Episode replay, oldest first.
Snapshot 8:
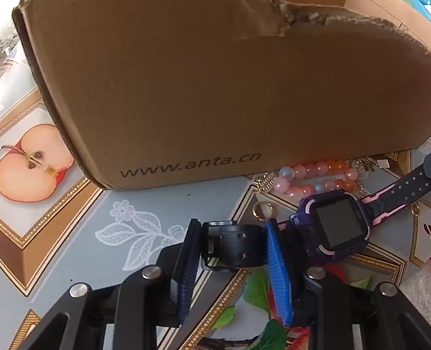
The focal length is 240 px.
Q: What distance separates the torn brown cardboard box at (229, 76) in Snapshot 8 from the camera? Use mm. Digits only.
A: 81
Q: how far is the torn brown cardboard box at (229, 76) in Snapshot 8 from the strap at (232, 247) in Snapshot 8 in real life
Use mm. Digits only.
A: 73
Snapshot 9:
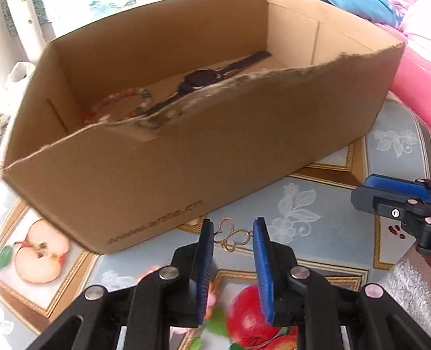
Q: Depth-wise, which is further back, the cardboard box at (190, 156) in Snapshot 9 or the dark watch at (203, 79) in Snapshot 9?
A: dark watch
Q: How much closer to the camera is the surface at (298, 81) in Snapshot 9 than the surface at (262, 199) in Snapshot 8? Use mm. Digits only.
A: 32
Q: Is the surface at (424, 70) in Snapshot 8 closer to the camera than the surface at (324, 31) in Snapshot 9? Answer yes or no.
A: yes
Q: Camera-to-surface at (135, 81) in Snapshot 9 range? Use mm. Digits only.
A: 292
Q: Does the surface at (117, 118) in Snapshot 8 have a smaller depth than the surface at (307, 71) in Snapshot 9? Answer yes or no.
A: yes
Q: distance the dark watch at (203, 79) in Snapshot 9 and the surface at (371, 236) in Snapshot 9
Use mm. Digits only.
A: 249
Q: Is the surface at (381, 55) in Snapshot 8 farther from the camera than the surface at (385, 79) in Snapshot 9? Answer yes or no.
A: no
